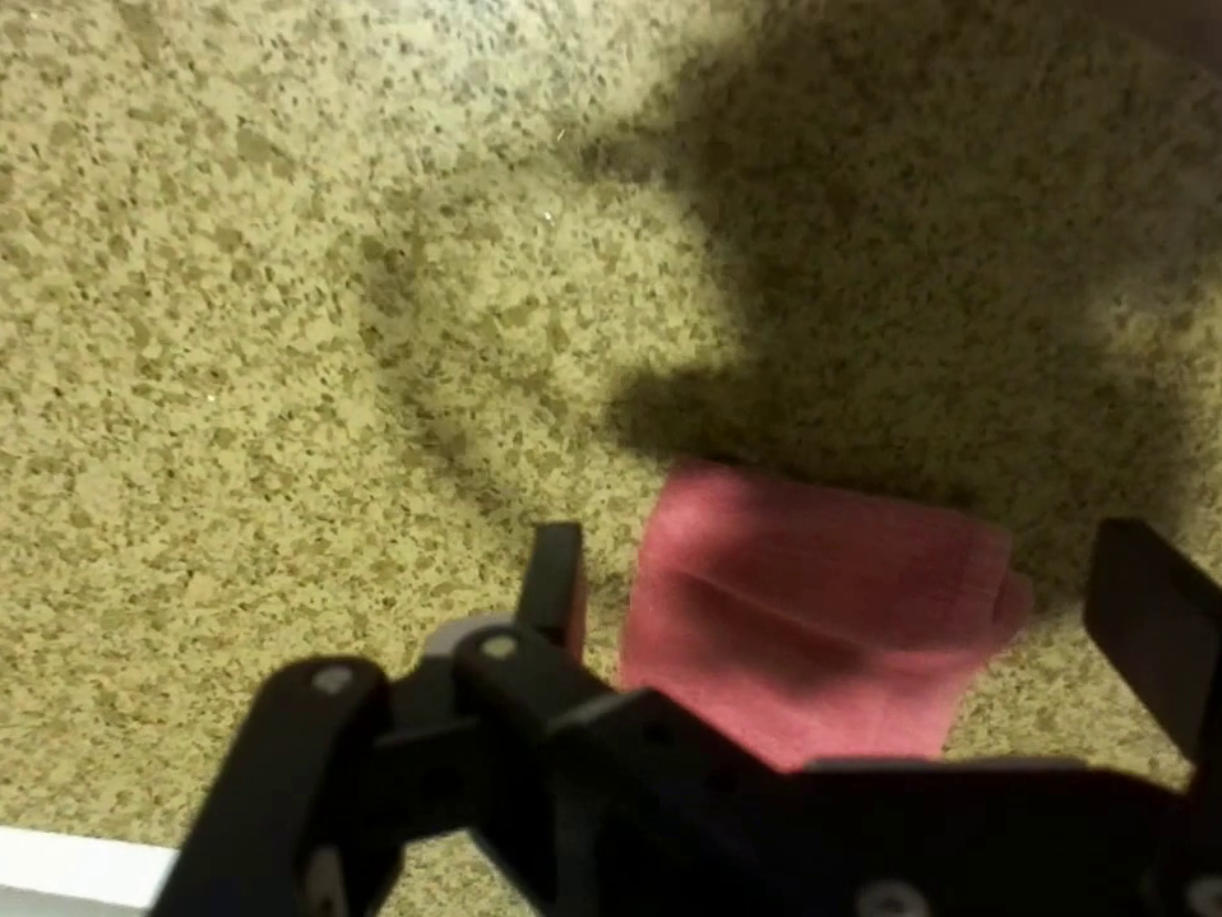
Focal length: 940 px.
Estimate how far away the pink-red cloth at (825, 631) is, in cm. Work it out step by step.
Actual span ≈ 12.4 cm
Endpoints: (632, 593), (982, 663)
Span in the image = √((982 − 632)² + (663 − 593)²) = 357 px
Depth = focal length × actual span / span in the image = 940 × 12.4 / 357 = 32.6 cm
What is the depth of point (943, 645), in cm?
31.8
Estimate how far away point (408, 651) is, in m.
0.359
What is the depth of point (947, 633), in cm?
31.7
